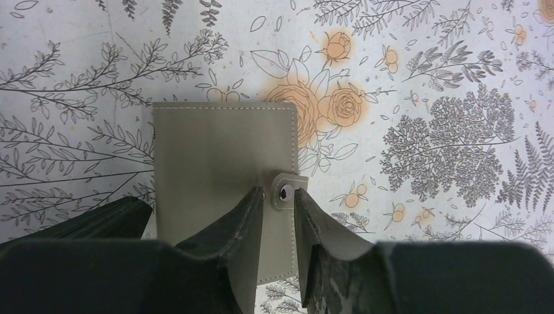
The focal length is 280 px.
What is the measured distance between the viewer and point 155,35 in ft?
0.482

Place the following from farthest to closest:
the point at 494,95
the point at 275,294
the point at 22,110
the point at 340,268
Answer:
the point at 494,95 → the point at 275,294 → the point at 22,110 → the point at 340,268

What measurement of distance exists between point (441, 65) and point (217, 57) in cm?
17.4

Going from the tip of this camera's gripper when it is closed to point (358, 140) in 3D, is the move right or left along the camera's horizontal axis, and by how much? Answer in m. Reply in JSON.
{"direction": "right", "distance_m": 0.057}

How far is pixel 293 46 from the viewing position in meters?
0.174

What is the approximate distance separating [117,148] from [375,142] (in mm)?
166

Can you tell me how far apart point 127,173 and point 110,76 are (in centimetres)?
5.1

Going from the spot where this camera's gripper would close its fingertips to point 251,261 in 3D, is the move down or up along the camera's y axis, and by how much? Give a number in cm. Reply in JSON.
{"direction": "down", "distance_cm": 1.8}

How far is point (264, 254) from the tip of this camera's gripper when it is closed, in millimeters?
45

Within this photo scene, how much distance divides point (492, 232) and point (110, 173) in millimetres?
325

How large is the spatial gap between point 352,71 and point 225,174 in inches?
4.36

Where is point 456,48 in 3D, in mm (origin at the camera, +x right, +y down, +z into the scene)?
(141, -89, 223)

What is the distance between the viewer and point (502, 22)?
23.7 centimetres

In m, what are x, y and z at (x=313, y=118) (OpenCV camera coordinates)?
(0.022, -0.028, 0.186)

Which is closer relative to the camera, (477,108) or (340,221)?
(340,221)

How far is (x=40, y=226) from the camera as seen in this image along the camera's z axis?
0.458 ft

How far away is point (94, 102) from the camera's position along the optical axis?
14.1 centimetres

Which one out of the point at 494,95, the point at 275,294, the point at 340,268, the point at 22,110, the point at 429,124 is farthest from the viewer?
the point at 494,95

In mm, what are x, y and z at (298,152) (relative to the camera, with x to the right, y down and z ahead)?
(12, -5, 185)

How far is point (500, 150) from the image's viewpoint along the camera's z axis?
0.258 m

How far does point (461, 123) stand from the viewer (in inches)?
9.27

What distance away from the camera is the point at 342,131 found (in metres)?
0.195

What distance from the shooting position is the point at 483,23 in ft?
0.753

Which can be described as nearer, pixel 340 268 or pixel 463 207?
pixel 340 268

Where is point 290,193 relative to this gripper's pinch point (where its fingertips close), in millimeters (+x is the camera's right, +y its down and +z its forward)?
(7, 1, 15)

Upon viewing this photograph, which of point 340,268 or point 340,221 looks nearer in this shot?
point 340,268

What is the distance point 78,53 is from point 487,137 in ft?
1.007
